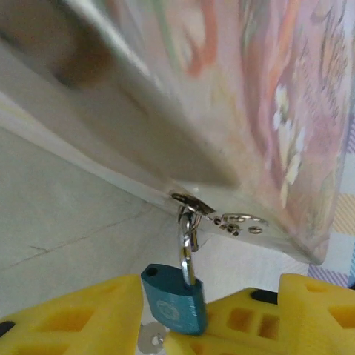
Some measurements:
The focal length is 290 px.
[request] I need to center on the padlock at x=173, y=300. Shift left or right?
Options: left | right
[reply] left
